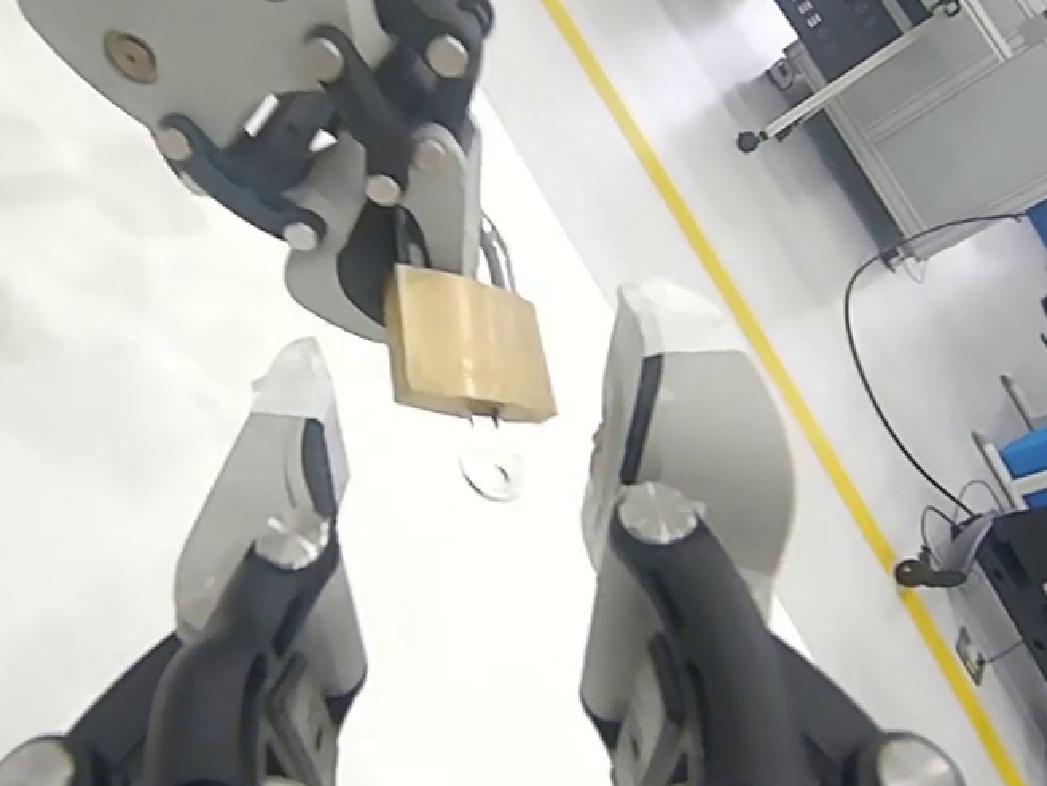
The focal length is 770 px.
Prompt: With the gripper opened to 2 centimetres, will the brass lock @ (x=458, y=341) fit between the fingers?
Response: no

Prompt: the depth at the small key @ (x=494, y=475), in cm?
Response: 38.2 centimetres

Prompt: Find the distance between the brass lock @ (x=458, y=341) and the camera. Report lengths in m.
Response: 0.164 metres

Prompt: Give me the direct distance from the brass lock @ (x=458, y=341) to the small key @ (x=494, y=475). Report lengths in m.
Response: 0.229 metres

